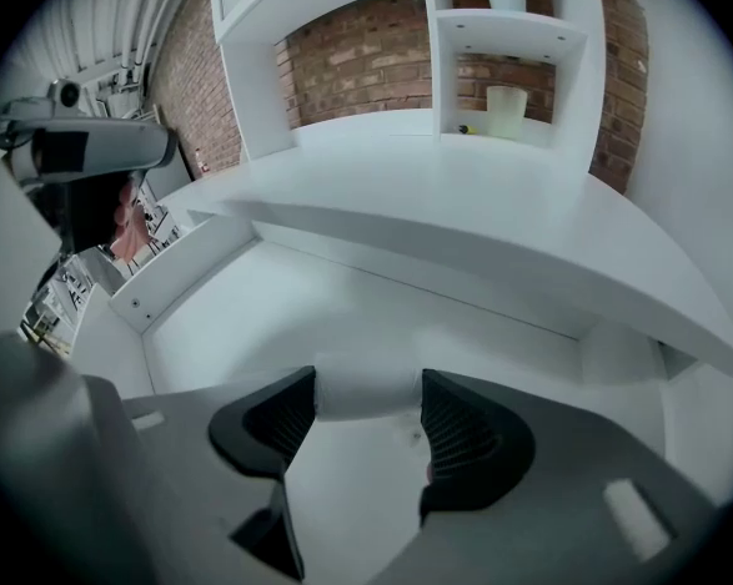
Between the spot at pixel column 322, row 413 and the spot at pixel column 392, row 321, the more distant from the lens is the spot at pixel column 392, row 321.
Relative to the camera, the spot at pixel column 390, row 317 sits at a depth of 18.7 cm.
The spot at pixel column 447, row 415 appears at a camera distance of 6.9 cm.
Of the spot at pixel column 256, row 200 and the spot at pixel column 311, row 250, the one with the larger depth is the spot at pixel column 311, row 250.
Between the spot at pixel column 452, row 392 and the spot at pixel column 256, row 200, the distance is 14.8 cm.
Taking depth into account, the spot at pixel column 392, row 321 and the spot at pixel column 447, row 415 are 11.8 cm apart.
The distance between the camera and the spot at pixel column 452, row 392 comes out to 6.7 cm.
